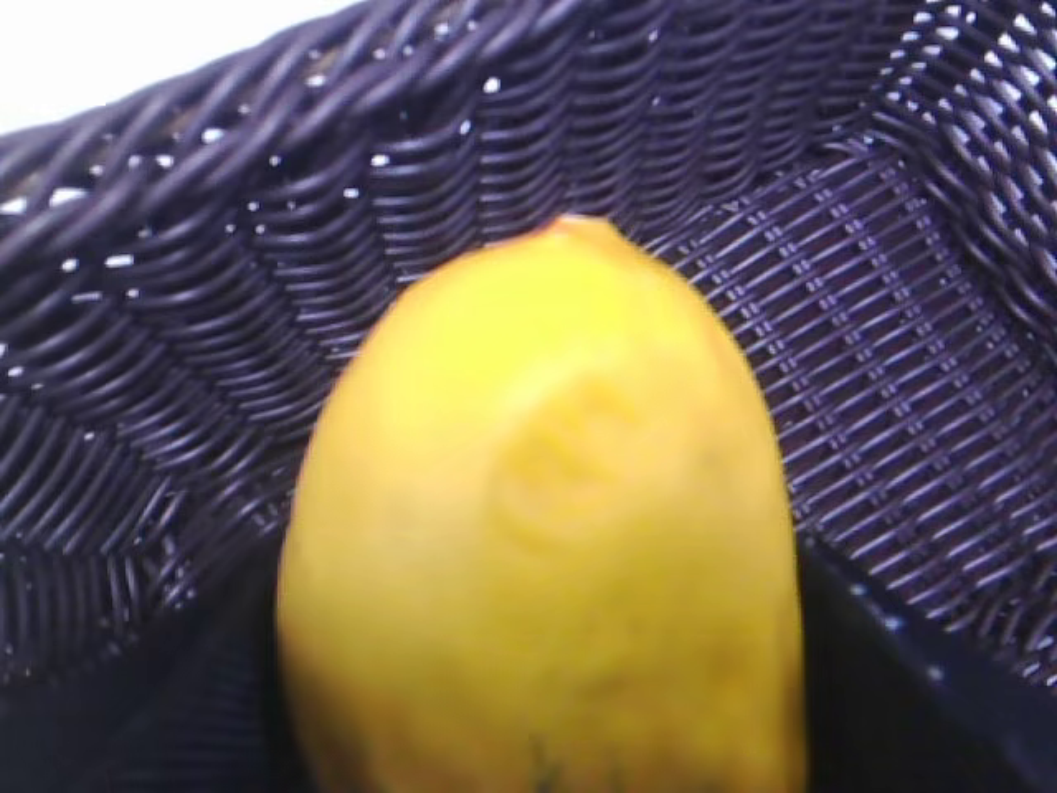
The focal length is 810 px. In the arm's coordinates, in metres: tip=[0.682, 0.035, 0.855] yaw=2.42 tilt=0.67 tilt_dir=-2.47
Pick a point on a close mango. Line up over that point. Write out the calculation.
Close mango: at (545, 546)
Where the gripper would land: (543, 583)
Offset right in the picture ≈ -0.006 m
Offset up in the picture ≈ 0.003 m
Picture right, in the arm's axes = (cos(yaw), sin(yaw)) = (cos(2.42), sin(2.42)) = (-0.751, 0.661)
Picture up, in the arm's axes = (-sin(yaw), cos(yaw)) = (-0.661, -0.751)
Move = offset right * picture right + offset up * picture up = -0.006 * (-0.751, 0.661) + 0.003 * (-0.661, -0.751) = (0.003, -0.006) m
Target = tip + move = (0.682, 0.035) + (0.003, -0.006) = (0.685, 0.029) m
Distance to move = sqrt(0.003^2 + (-0.006)^2) = 0.007 m
Lined up before moving (within 0.02 m)? 0.007 < 0.02, so yes
